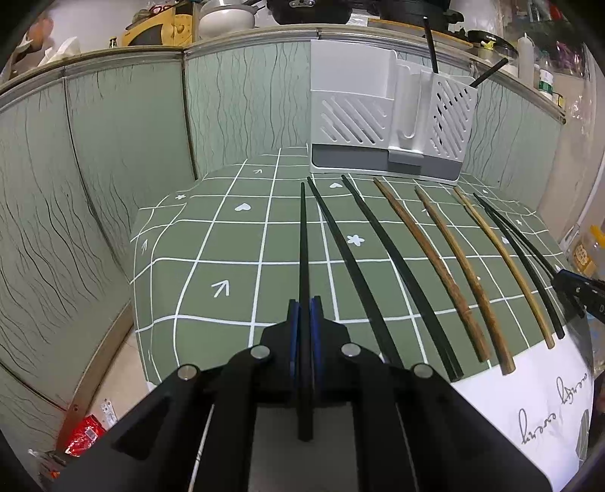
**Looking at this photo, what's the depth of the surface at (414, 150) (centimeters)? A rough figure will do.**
around 27 cm

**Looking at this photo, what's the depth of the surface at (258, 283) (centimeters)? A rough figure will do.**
around 15 cm

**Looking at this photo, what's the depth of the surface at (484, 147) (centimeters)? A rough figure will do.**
around 49 cm

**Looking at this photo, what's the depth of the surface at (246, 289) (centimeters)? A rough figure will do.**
around 14 cm

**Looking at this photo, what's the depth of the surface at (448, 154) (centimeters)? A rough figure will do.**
around 27 cm

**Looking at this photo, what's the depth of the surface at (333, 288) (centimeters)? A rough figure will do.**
around 15 cm

